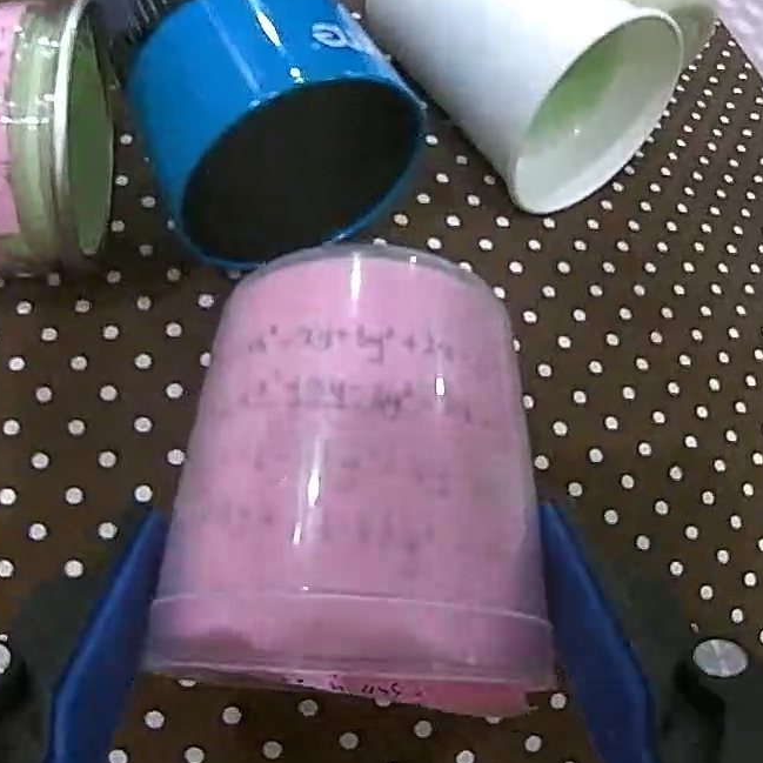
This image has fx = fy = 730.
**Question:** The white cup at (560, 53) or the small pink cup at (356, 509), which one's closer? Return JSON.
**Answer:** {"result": "small pink cup"}

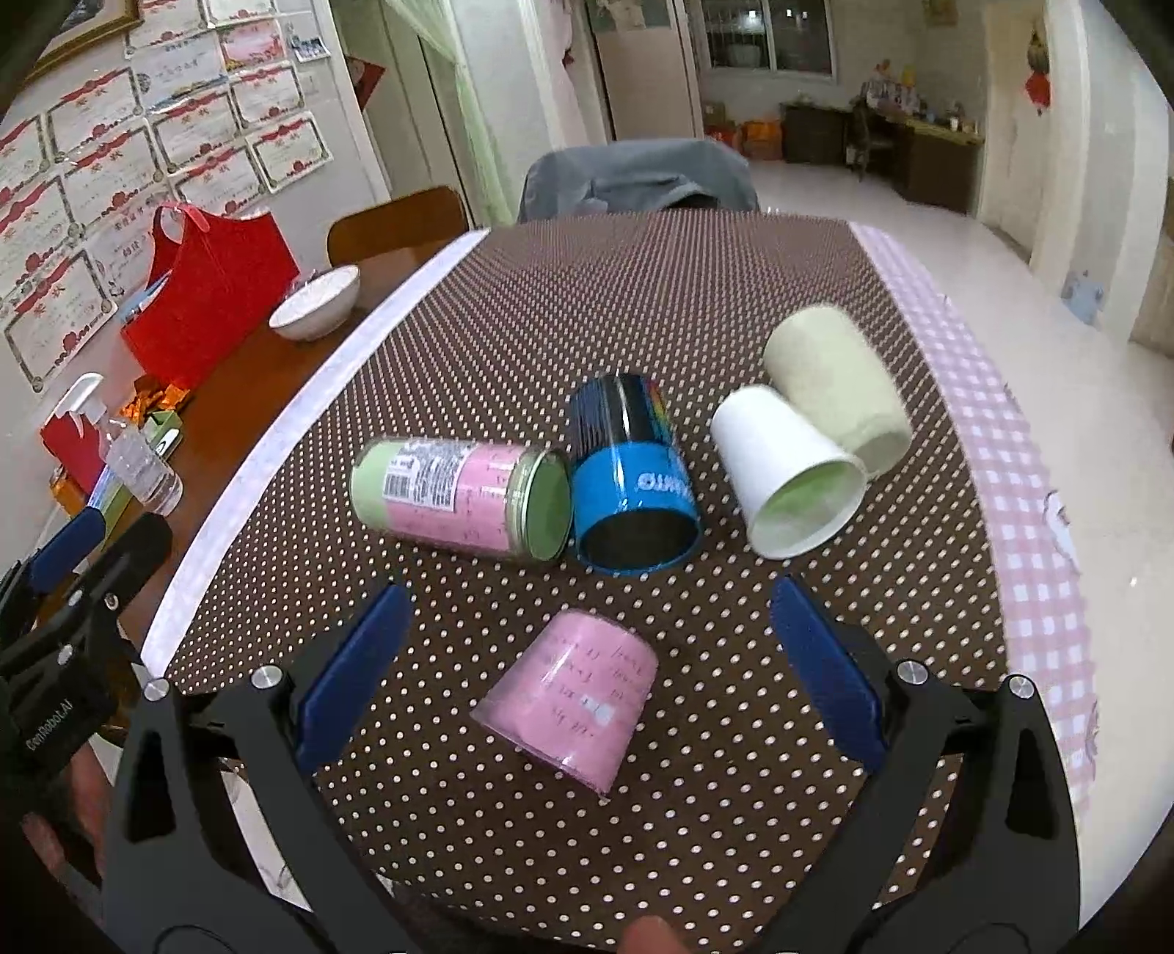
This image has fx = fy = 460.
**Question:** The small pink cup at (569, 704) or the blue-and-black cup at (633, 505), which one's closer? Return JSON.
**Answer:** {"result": "small pink cup"}

